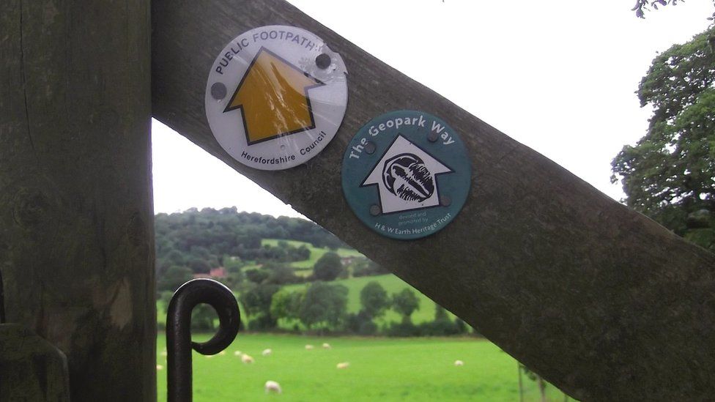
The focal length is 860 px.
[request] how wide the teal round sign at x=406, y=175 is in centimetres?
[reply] 7.1 cm
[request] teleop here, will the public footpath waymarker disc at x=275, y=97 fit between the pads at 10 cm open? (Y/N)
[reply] Y
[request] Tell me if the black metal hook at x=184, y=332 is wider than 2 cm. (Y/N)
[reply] Y
